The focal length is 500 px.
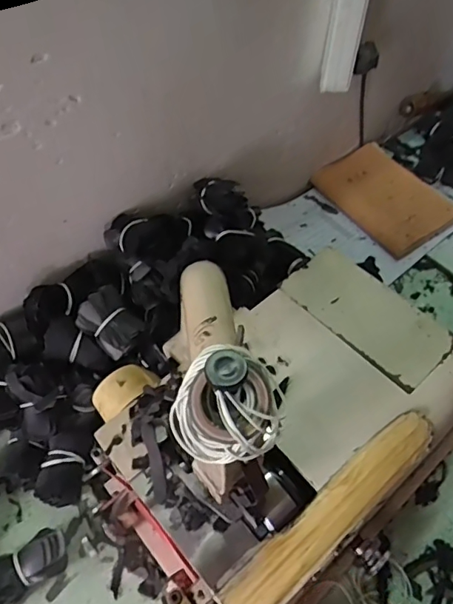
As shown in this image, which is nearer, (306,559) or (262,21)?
(306,559)

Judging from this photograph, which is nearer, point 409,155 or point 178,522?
point 178,522

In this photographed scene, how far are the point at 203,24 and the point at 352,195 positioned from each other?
0.385 m

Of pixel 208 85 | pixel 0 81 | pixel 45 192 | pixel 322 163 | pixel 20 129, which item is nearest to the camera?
pixel 0 81

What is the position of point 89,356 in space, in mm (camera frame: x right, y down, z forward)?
(-161, 63, 585)

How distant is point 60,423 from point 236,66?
464 mm

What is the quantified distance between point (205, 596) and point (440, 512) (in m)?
0.295

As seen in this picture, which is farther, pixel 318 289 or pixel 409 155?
pixel 409 155

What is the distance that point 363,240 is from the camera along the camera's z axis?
785 millimetres

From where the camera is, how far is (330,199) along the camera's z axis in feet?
2.724

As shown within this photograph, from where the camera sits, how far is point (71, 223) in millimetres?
564

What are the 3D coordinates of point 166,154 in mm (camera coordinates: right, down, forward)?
(-73, -180, 606)

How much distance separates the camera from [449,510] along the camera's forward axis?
22.43 inches

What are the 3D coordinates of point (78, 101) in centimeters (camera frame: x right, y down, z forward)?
(-14.1, -19.2, 47.0)

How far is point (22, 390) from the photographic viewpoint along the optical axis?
0.545m

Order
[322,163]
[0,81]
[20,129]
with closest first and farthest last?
[0,81]
[20,129]
[322,163]

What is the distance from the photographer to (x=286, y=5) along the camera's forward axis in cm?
57.1

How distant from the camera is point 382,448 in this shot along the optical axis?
46.0 centimetres

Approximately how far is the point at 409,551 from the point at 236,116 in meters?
0.539

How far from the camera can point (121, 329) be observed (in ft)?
1.862

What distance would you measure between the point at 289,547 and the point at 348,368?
0.176 metres

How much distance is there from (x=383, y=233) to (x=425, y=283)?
9.8 centimetres

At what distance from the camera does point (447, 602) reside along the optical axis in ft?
1.696
